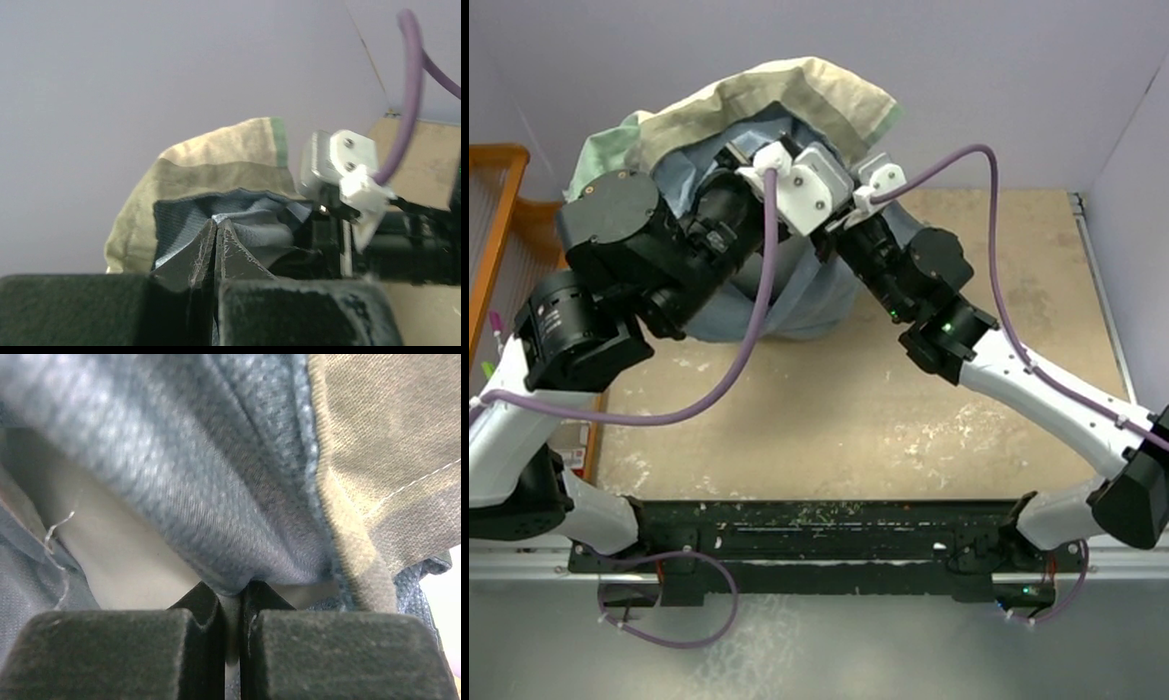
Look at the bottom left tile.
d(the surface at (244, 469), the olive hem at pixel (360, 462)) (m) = 0.05
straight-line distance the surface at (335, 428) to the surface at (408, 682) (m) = 0.09
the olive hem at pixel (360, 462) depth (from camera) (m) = 0.11
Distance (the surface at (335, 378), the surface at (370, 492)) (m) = 0.05
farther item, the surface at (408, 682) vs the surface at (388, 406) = surface at (388, 406)
